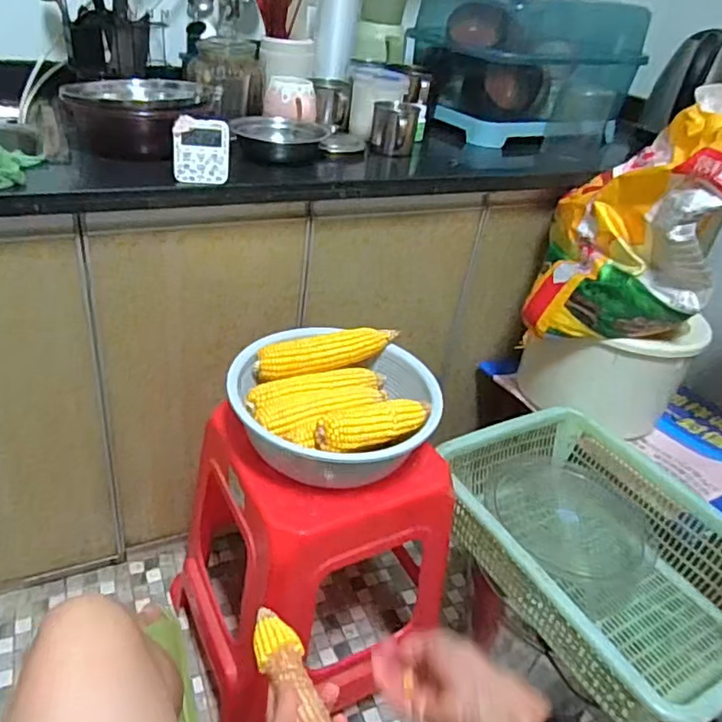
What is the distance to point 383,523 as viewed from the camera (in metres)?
0.816

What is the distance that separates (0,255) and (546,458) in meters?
0.935

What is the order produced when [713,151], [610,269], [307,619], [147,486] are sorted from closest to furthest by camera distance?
[307,619]
[713,151]
[610,269]
[147,486]

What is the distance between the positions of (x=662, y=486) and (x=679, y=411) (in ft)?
1.004

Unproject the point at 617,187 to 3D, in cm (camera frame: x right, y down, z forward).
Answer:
(39.9, -27.4, 94.7)

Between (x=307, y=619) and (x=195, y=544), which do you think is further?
(x=195, y=544)

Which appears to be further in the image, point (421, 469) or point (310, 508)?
point (421, 469)

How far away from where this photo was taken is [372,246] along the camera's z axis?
1.007 metres

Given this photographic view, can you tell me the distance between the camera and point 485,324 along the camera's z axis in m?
1.234

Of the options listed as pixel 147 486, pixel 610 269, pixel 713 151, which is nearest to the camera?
pixel 713 151

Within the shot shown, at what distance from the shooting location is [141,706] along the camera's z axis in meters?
0.437

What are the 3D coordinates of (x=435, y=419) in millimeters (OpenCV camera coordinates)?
(96, 77, 800)

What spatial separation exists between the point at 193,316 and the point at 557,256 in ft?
2.137

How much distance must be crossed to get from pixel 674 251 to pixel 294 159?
0.595m

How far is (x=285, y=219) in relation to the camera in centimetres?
89.4

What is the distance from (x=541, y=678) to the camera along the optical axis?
910 millimetres

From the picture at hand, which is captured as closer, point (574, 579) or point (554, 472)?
point (574, 579)

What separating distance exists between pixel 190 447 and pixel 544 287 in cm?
70.1

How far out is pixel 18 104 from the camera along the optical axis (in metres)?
1.015

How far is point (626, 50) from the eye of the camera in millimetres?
1247

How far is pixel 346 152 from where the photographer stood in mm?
997

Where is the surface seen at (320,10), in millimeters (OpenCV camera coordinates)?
(-79, -675, 1091)

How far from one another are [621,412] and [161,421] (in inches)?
33.36
